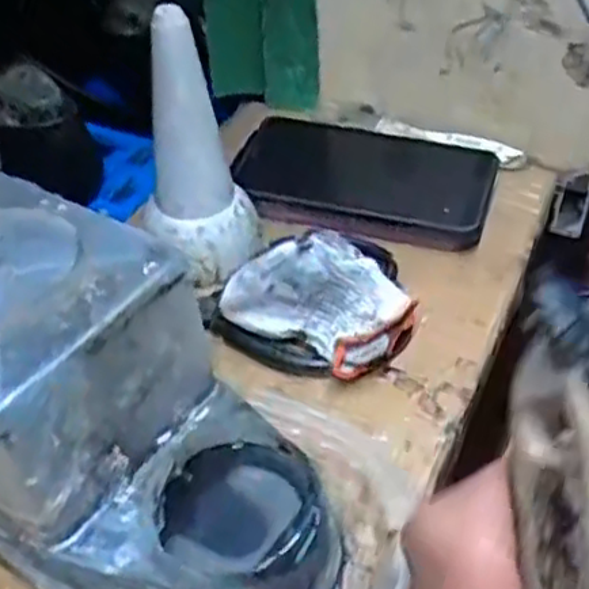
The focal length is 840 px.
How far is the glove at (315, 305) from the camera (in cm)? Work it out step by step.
Opposite edges: (214, 308), (417, 308)
Physical size across the view ≈ 10.2 cm
Size in pixels = 417 − 214 = 203 px
Depth = focal length × physical size ÷ size in pixels = 840 × 10.2 ÷ 203 = 42.2 cm
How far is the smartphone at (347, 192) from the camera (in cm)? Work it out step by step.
Opposite edges: (231, 161), (489, 207)
Physical size across the view ≈ 16.2 cm
Size in pixels = √((489 − 231)² + (207 − 161)²) = 262 px
Depth = focal length × physical size ÷ size in pixels = 840 × 16.2 ÷ 262 = 51.9 cm
